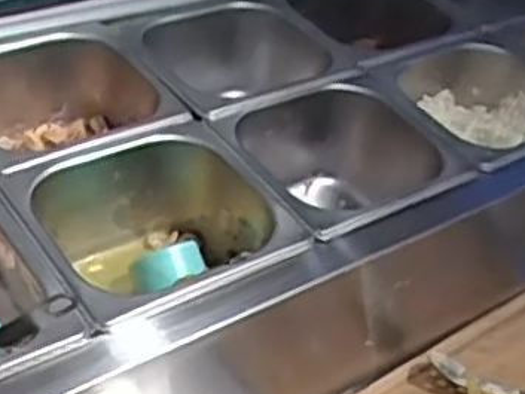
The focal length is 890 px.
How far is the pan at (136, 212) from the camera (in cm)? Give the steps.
Opposite edges: (0, 181), (310, 244)
Actual size: about 23.1 cm
Apparent size = sqrt((310 - 0)^2 + (244 - 181)^2) = 316 px
Depth = focal length * actual size / apparent size = 890 * 23.1 / 316 = 65.1 cm
